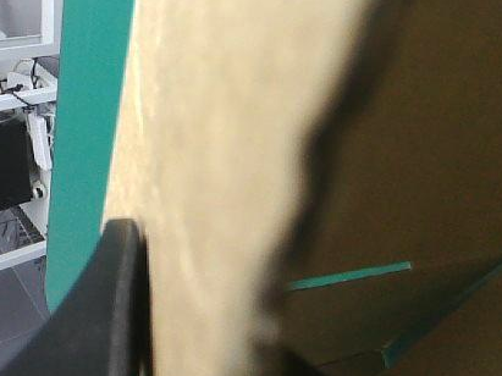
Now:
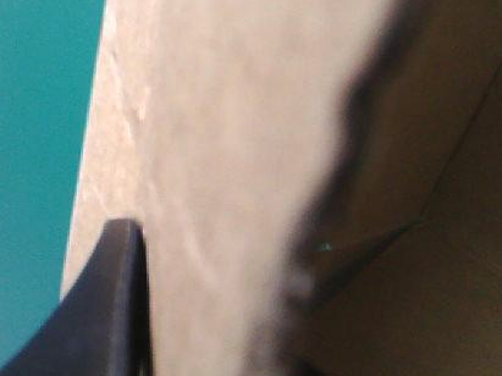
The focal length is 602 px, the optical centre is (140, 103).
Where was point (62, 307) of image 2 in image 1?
on the gripper
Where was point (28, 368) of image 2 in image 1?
on the gripper
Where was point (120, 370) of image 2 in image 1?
on the gripper
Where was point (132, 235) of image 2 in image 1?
on the gripper
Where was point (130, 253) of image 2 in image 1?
on the gripper
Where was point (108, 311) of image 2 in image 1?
on the gripper
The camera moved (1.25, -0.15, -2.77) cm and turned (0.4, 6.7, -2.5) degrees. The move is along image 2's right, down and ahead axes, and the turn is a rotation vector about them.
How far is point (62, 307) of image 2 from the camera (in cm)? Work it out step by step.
Same point in image 1: it moves with the camera, so can't triangulate
Estimated depth: about 8.5 cm
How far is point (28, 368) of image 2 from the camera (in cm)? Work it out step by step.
Same point in image 1: it moves with the camera, so can't triangulate
Estimated depth: about 7.0 cm
